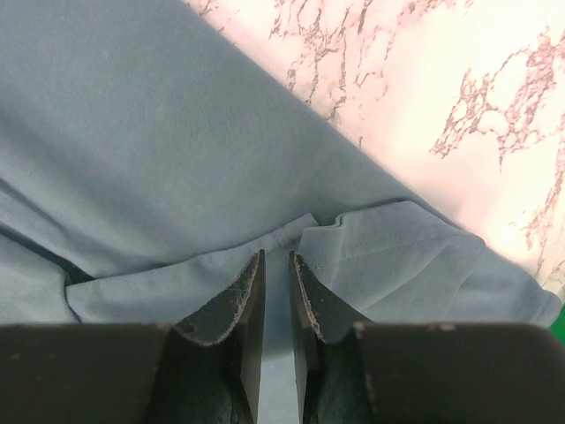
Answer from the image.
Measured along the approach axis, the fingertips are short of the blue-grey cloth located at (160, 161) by 37 millimetres.
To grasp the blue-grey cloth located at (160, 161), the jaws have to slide left.
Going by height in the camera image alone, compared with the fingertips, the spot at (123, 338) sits lower.
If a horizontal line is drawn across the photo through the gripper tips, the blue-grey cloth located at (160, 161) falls above it.
